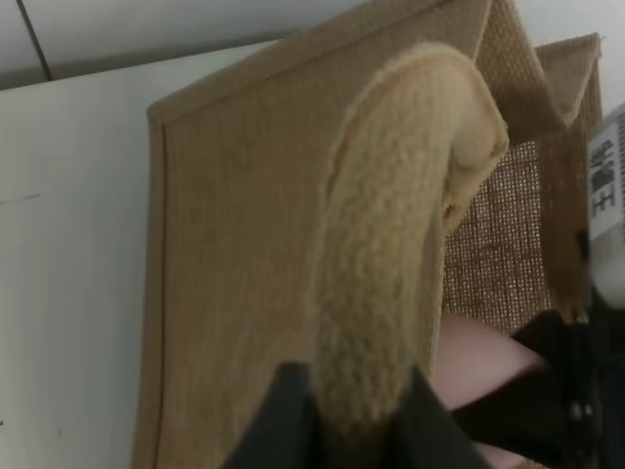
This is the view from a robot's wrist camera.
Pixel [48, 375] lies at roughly 389 mm from the camera.
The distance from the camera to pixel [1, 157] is 402 mm.
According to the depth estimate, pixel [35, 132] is 407 mm from the camera.
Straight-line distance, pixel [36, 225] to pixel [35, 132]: 48 mm.
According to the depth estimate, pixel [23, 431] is 384 mm from the camera.
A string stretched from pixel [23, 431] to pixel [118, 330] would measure 64 mm.
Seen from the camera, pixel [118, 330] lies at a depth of 399 mm.
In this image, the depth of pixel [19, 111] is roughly 407 mm.
